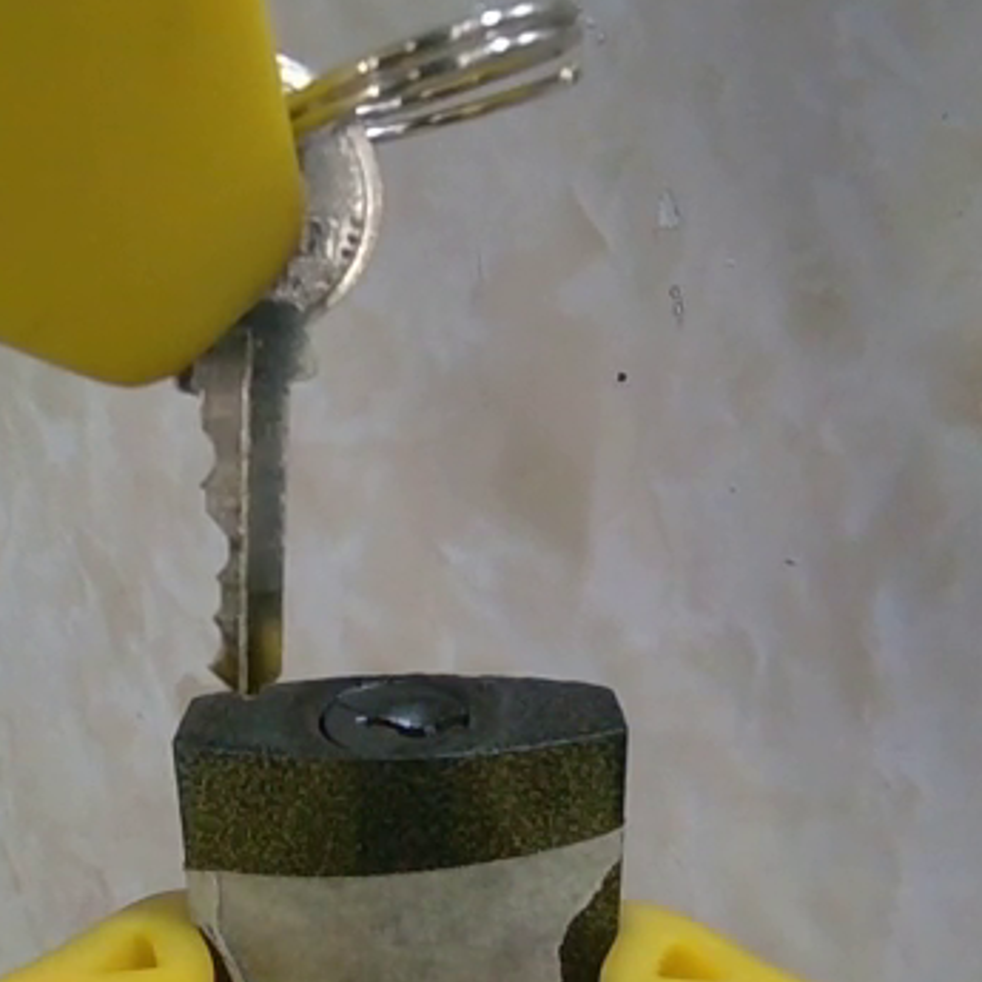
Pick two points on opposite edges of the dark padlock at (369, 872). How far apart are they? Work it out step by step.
Real size: about 3.1 cm
Edge pixels: (186, 872), (619, 872)
Apparent size = 619 - 186 = 433 px
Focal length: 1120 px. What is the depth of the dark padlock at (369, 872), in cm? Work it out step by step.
Depth = focal length * real size / apparent size = 1120 * 3.1 / 433 = 8.0 cm
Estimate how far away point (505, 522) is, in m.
0.23
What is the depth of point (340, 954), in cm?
7.9
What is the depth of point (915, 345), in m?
0.18
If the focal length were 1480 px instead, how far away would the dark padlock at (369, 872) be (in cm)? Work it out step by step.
Depth = focal length * real size / apparent size = 1480 * 3.1 / 433 = 10.6 cm
